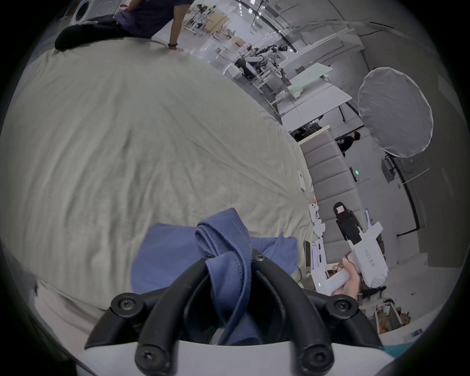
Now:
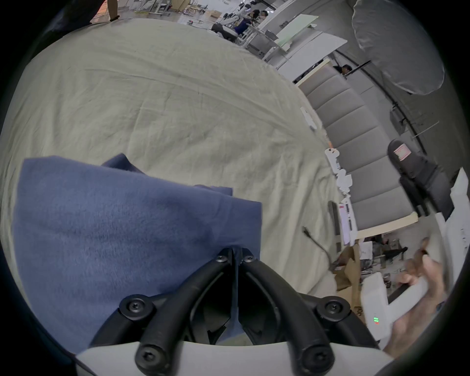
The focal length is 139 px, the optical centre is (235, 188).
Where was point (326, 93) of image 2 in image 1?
[321, 155]
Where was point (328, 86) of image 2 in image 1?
[323, 151]
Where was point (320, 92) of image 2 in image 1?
[316, 154]
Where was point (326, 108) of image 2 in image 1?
[319, 168]
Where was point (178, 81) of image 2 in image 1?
[234, 166]
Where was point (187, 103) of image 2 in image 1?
[240, 186]
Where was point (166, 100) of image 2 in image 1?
[231, 184]
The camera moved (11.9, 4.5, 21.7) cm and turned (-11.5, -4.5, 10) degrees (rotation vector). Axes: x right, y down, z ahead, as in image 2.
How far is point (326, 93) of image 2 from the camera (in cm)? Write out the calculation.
Same point in image 1: (321, 155)
Lens distortion: too large to triangulate
Estimated depth ≈ 66.7 cm
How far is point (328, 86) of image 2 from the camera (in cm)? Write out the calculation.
Same point in image 1: (323, 151)
Lens distortion: too large to triangulate
Estimated depth ≈ 65.3 cm
